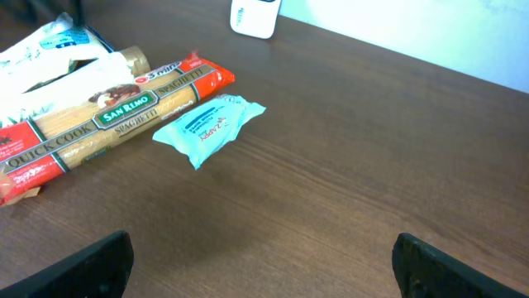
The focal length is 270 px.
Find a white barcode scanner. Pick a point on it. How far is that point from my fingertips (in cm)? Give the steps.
Where the fingertips would meet: at (261, 246), depth ≈ 9.5 cm
White barcode scanner: at (256, 26), depth ≈ 53.3 cm
Forward = object depth − fingertip depth = 53.3 − 9.5 = 43.8 cm
Right of the fingertips ≈ -1.1 cm
Down from the fingertips ≈ -27.8 cm
Straight-line distance = √(forward² + right² + down²) = √(43.8² + (-1.1)² + (-27.8)²) = 51.9 cm
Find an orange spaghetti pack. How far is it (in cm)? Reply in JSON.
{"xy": [54, 141], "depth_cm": 28.9}
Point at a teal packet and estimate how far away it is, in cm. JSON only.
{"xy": [207, 127], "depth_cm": 32.5}
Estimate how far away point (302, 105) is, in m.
0.432
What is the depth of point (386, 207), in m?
0.326
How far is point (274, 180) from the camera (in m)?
0.331
